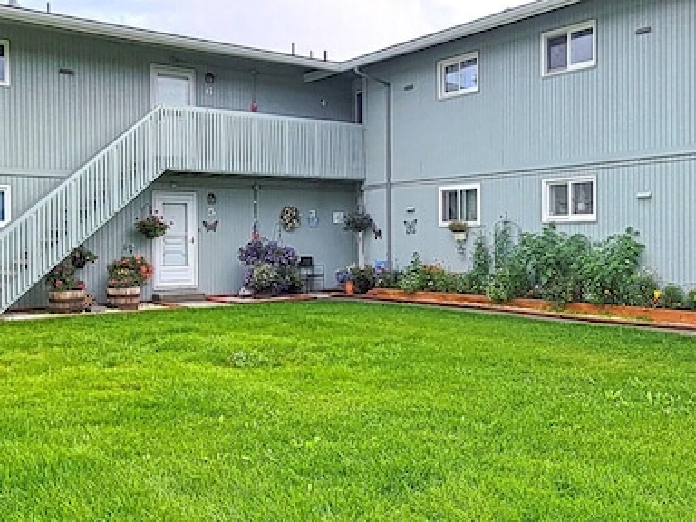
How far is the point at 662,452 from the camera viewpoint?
4079mm

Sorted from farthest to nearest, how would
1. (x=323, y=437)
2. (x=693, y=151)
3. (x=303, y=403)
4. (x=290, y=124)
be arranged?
(x=290, y=124)
(x=693, y=151)
(x=303, y=403)
(x=323, y=437)

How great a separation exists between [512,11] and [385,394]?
26.8 feet

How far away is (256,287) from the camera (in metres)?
14.5

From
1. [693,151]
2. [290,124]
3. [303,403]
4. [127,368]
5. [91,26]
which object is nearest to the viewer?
[303,403]

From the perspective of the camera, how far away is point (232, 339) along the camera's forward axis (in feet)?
27.7

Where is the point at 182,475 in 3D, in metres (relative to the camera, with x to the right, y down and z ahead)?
(-0.80, 1.04, 3.86)

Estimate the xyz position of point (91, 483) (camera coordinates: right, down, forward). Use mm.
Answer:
(-1204, 1044, 3754)

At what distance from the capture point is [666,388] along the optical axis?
18.8 feet

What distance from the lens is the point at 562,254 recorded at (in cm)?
1152

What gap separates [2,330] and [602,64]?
8970 mm

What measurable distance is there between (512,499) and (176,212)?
11695 millimetres

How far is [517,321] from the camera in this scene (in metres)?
10.2

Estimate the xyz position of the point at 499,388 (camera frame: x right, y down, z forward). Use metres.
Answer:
(1.12, 0.94, 5.77)

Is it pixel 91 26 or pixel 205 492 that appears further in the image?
pixel 91 26

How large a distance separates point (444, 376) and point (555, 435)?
6.38ft

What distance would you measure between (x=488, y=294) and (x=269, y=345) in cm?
521

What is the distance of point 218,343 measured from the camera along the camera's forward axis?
815 cm

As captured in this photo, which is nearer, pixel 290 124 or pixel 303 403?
pixel 303 403

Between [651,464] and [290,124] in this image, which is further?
[290,124]

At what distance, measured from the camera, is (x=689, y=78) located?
34.2 feet

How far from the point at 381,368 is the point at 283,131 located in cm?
872

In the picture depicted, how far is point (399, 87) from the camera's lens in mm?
15135
